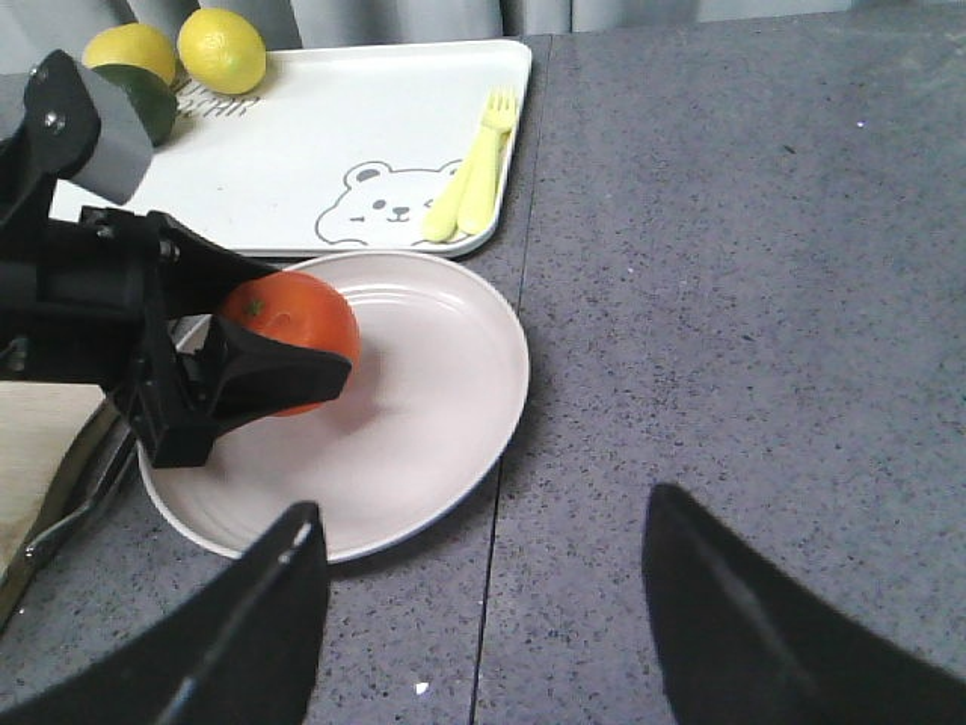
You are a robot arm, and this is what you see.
Am I to the right of the plate at 424,416, meaning I should slide left? Yes or no?
yes
What is the remaining forward travel for the fingers to reach the plate at 424,416, in inches?
10 inches
